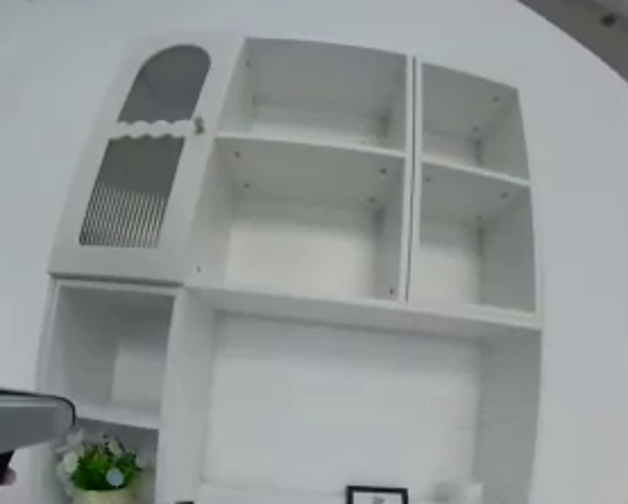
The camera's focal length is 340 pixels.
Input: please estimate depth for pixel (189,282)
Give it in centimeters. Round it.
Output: ~60 cm
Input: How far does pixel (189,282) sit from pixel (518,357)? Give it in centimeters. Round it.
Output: ~69 cm
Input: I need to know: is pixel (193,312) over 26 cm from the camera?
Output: yep
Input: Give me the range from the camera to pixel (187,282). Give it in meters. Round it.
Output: ~0.60 m
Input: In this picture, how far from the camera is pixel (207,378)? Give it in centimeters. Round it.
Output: ~74 cm
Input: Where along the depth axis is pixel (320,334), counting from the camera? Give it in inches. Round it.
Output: ~32 in
